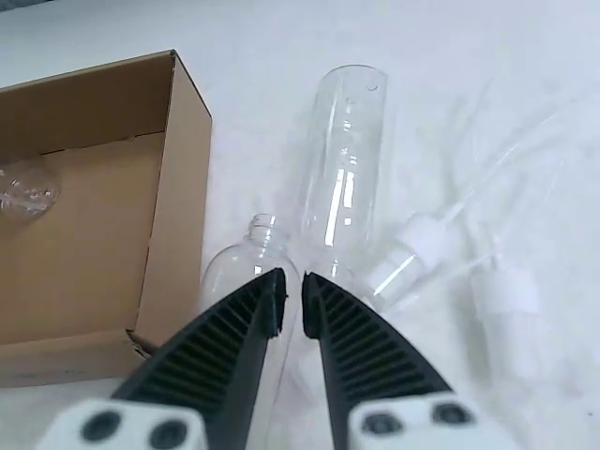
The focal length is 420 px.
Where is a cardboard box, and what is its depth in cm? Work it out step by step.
Location: (100, 276)
Opposite edges: (105, 65), (105, 376)
Size in the image = 376 - 65 = 311 px
Real size ≈ 16.4 cm
Depth = focal length * real size / size in the image = 420 * 16.4 / 311 = 22.1 cm
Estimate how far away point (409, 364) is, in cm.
9.3
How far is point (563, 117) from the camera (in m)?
0.235
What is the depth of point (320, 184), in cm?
23.7
